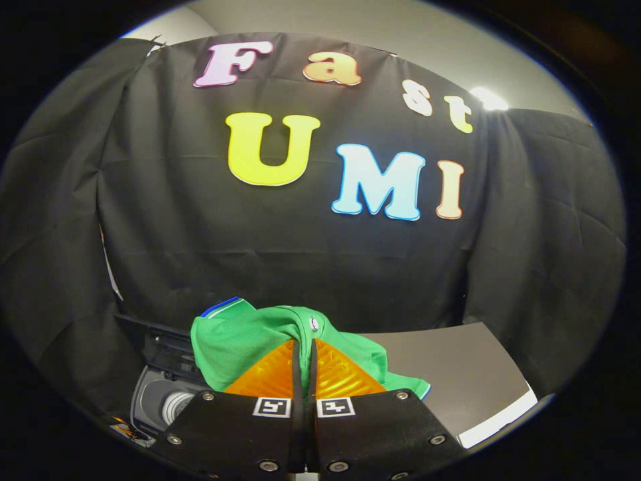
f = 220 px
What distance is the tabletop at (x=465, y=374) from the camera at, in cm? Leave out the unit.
24.9
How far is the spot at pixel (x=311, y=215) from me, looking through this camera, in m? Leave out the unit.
0.779
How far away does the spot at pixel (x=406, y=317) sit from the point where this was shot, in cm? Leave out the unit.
97.8
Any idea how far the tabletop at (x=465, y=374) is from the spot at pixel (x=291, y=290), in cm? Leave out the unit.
69.2
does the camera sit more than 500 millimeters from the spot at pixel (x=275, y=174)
Yes.
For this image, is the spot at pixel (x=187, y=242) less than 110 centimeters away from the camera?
Yes.
